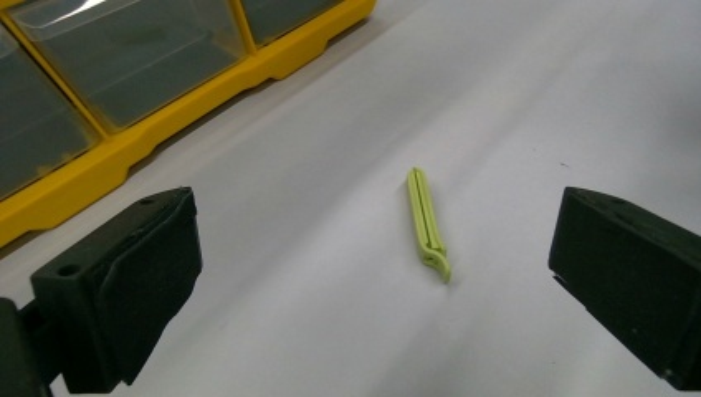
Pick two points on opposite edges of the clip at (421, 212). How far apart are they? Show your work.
Physical size ~ 6.0 cm
Edges: (410, 170), (439, 275)
Size in pixels = sqrt((439 - 410)**2 + (275 - 170)**2) = 109 px
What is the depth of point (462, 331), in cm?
15.6
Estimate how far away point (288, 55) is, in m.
0.29
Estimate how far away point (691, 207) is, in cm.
18.0
